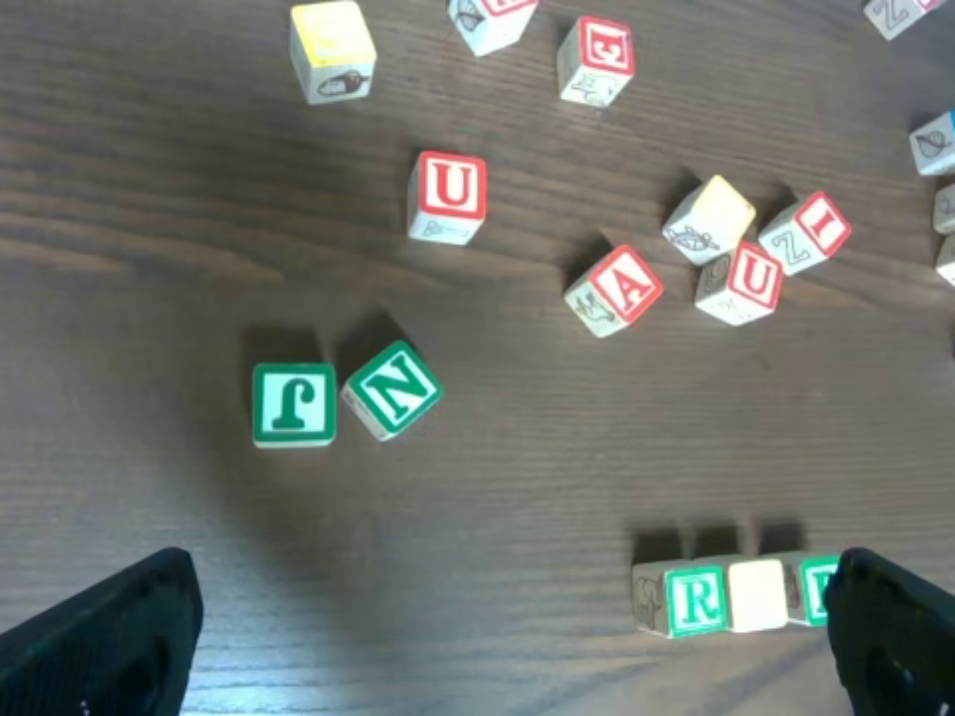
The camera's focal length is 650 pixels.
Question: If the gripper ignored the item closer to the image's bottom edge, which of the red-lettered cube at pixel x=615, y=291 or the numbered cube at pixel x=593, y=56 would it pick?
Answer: the numbered cube

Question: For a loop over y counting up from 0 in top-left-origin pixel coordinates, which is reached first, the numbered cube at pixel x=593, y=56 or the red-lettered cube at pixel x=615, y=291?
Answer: the numbered cube

